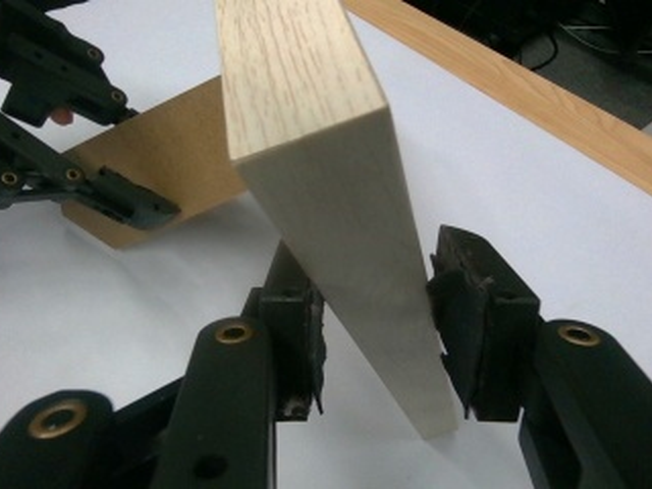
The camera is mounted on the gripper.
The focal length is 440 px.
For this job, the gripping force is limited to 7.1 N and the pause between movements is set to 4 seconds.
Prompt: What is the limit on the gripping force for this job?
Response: The gripping force is limited to 7.1 N.

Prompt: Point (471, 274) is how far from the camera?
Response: Around 8.1 centimeters.

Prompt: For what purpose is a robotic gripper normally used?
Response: A robotic gripper is normally used to grasp, hold and move objects.

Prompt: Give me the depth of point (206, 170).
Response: Roughly 20.8 centimeters from the viewpoint.

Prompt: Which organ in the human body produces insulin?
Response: The pancreas

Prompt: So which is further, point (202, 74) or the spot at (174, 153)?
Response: Point (202, 74) is farther.

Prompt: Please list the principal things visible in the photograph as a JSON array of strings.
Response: ["black gripper in the foreground", "black gripper in the background", "light wooden piece", "flat brown board", "white work surface", "wooden edge strip"]

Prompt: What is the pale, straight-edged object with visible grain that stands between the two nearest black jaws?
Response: It is a rectangular piece of light-coloured wood.

